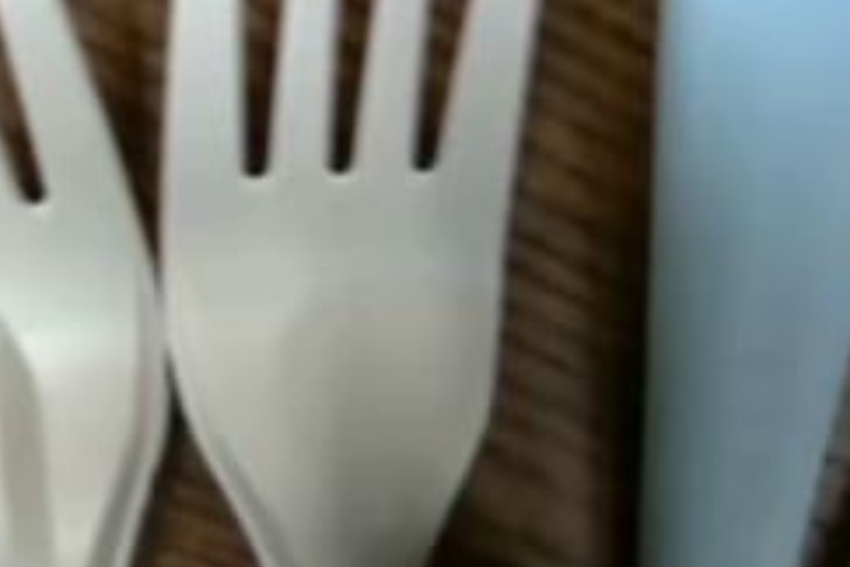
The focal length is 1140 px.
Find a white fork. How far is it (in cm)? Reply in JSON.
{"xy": [330, 264], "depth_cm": 8.9}
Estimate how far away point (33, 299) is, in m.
0.089
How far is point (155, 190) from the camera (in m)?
0.089
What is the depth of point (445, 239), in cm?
9.0
